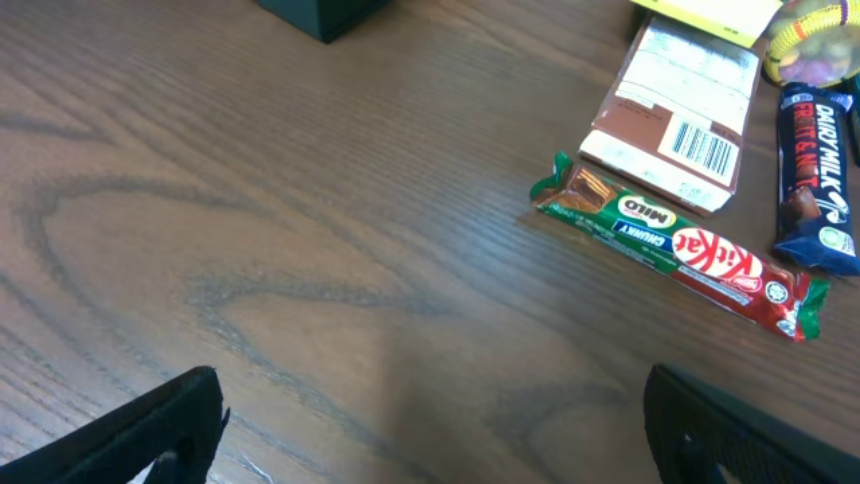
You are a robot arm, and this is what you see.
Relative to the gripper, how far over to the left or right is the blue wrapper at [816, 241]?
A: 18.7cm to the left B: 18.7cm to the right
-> B: 18.7cm to the right
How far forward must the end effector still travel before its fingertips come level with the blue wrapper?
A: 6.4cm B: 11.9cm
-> B: 11.9cm
